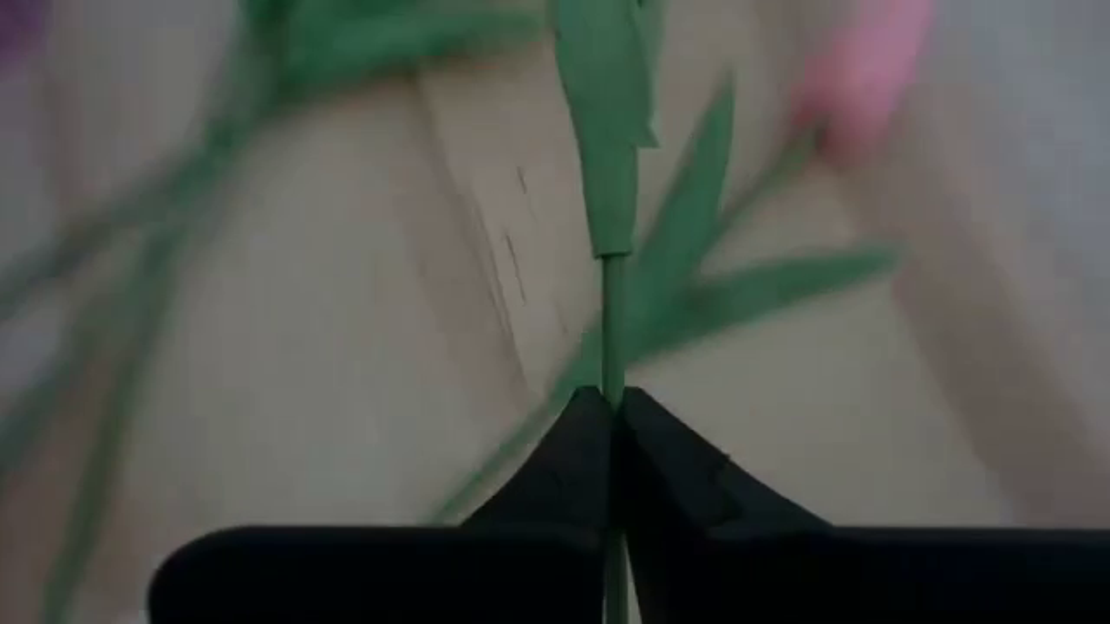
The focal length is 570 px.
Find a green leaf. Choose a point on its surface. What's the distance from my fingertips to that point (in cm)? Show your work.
Where the fingertips would meet: pixel (615, 410), depth ≈ 10.9 cm
Green leaf: pixel (746, 295), depth ≈ 16.7 cm
Forward = object depth − fingertip depth = 16.7 − 10.9 = 5.8 cm
Right of the fingertips ≈ 4.5 cm
Down from the fingertips ≈ -2.4 cm
Total distance = √(forward² + right² + down²) = √(5.8² + 4.5² + (-2.4)²) = 7.7 cm
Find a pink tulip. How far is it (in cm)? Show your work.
Position in the image: (857, 77)
Edge pixels: (825, 50), (902, 92)
Span in the image = √((902 − 825)² + (92 − 50)²) = 88 px
Real span ≈ 2.8 cm
Distance from the camera = focal length × real span ÷ span in the image = 570 × 2.8 ÷ 88 = 18.1 cm
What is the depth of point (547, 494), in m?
0.064
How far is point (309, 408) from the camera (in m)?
0.170
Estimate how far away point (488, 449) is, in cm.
16.2
